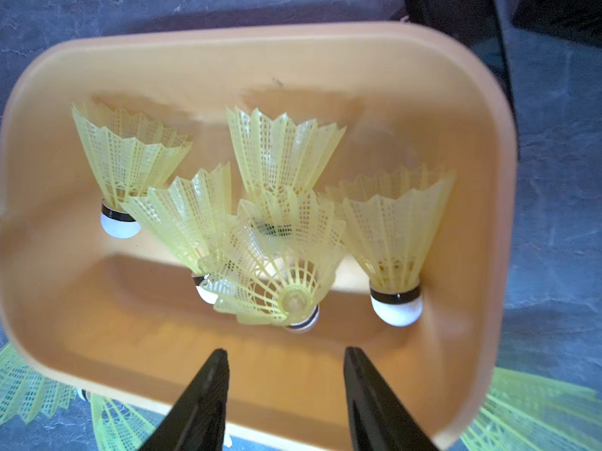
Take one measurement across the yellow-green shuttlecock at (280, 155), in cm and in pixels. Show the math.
Real size ≈ 3.5 cm
Edge pixels: (275, 192), (286, 114)
Size in pixels = √((286 − 275)² + (192 − 114)²) = 79 px
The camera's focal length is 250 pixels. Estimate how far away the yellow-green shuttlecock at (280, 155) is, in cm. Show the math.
Distance from the camera = focal length × real size ÷ size in pixels = 250 × 3.5 ÷ 79 = 11.1 cm
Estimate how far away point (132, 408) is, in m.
0.170
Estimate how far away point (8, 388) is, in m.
0.164
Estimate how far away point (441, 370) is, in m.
0.107
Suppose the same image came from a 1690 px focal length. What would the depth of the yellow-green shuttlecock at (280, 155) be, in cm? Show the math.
Distance from the camera = focal length × real size ÷ size in pixels = 1690 × 3.5 ÷ 79 = 74.9 cm
